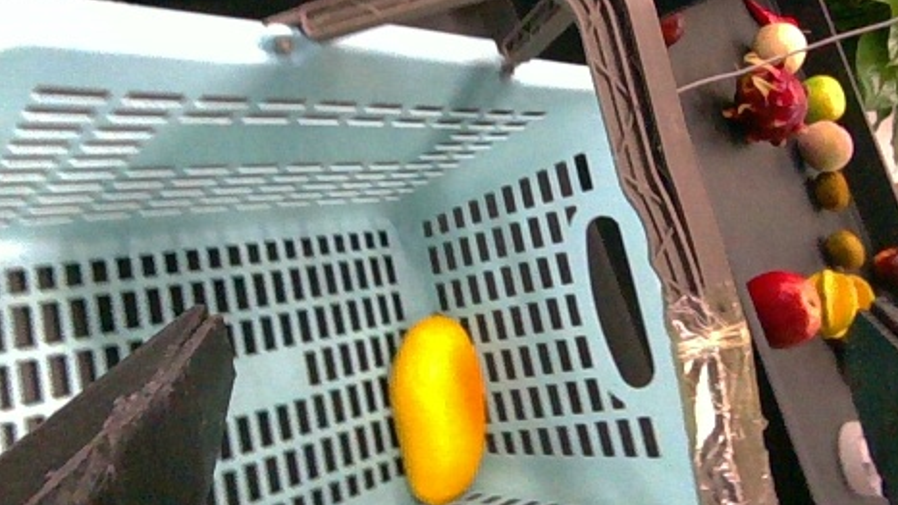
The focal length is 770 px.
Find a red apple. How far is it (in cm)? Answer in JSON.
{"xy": [783, 297], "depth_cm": 93.1}
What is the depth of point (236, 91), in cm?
31.1
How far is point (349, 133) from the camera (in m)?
0.405
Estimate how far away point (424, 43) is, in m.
0.344
